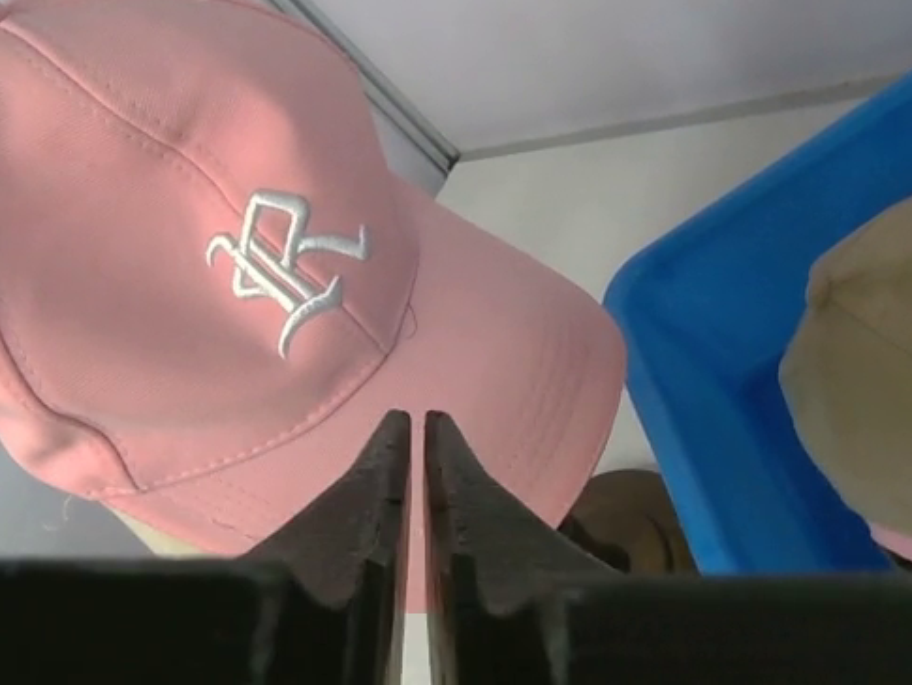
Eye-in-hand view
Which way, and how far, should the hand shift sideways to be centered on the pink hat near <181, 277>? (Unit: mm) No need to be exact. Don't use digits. Left by sixty-nine millimetres
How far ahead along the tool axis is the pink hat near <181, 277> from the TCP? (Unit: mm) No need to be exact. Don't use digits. Seventy-one millimetres
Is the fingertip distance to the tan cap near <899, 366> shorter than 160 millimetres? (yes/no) No
